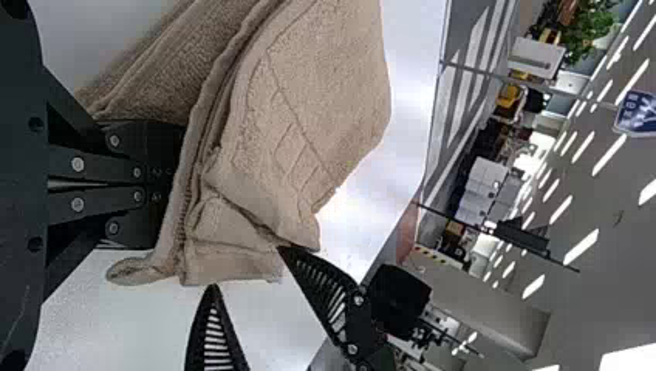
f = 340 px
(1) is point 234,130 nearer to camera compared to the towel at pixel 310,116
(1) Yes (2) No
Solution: 1
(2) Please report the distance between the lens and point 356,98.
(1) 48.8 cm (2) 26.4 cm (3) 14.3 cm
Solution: 2
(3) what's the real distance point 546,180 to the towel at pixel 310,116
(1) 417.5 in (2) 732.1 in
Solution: 1
